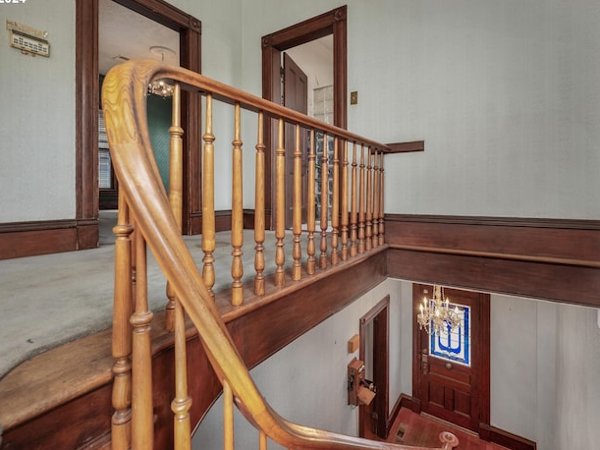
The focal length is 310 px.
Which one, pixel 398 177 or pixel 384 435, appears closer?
pixel 398 177

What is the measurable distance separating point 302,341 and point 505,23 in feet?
9.54

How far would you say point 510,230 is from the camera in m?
2.25

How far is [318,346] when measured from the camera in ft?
9.70

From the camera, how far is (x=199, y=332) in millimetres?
638

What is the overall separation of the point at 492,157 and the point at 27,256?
10.6ft

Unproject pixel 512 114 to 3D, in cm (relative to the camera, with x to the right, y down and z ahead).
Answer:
(150, -78, 223)

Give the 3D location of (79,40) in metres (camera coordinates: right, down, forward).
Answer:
(-1.53, -1.27, 2.13)

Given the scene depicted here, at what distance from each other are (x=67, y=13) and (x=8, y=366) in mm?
2420

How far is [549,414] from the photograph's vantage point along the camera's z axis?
4.17 meters

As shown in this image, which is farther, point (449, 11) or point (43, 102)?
point (449, 11)

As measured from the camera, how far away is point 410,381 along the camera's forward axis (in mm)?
5300

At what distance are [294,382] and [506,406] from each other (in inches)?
149

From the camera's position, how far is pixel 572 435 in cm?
316

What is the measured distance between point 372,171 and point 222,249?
55.0 inches

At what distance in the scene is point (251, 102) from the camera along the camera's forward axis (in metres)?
1.16

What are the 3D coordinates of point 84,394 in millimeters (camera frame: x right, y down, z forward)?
(-456, 359, 652)

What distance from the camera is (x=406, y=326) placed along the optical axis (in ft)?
17.2

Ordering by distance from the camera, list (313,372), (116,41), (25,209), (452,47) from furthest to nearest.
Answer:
1. (116,41)
2. (313,372)
3. (452,47)
4. (25,209)

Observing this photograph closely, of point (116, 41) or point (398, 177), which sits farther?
point (116, 41)

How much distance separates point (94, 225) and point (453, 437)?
3.28m

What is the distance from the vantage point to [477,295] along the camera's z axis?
4.68m

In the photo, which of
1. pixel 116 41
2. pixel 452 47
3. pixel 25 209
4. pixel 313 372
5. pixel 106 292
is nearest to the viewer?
pixel 106 292
